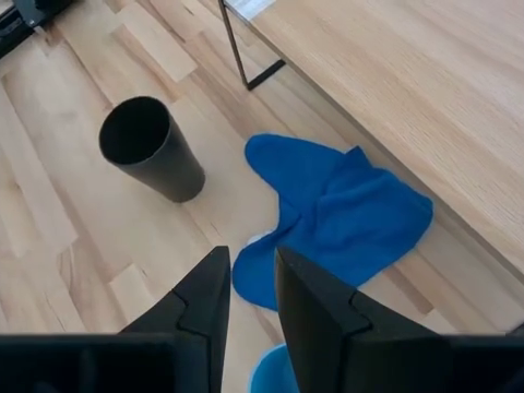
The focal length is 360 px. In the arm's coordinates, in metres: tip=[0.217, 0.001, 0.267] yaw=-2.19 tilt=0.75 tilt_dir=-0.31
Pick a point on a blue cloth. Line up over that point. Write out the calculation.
Blue cloth: at (341, 223)
Spot straight below the gripper: (309, 308)
Offset right in the image ~ 0.039 m
Offset up in the image ~ 0.084 m
Image right, in the arm's axes = (cos(yaw), sin(yaw)) = (cos(-2.19), sin(-2.19)) = (-0.580, -0.814)
Image up, in the arm's axes = (-sin(yaw), cos(yaw)) = (0.814, -0.580)
Move = offset right * image right + offset up * image up = 0.039 * (-0.580, -0.814) + 0.084 * (0.814, -0.580) = (0.046, -0.080) m
New position = tip + move = (0.217, 0.001) + (0.046, -0.080) = (0.263, -0.079) m
Length of the move = sqrt(0.046**2 + (-0.080)**2) = 0.092 m
Lined up to begin with (within 0.02 m)? 0.092 >= 0.02, so no
